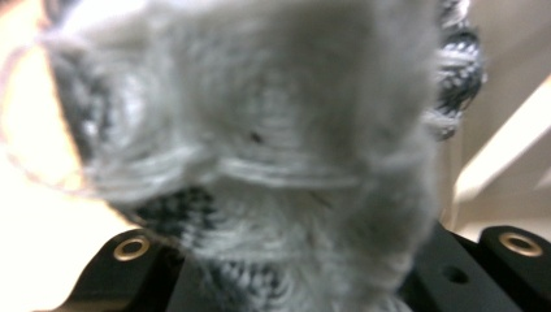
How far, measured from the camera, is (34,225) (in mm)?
163

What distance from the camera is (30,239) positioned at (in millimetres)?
158

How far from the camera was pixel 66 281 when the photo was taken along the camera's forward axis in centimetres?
14.4

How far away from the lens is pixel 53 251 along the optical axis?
154 millimetres

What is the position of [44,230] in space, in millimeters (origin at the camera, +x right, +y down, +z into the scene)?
(-133, 43, 161)

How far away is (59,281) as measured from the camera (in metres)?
0.145

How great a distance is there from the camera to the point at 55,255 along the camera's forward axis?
152 mm

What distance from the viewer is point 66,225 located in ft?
0.530

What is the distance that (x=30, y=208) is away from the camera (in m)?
0.169

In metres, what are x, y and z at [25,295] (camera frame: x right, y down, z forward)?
(-0.127, 0.071, 0.142)

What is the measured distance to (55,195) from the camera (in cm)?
17.3

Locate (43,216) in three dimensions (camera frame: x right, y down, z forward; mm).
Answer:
(-138, 36, 166)
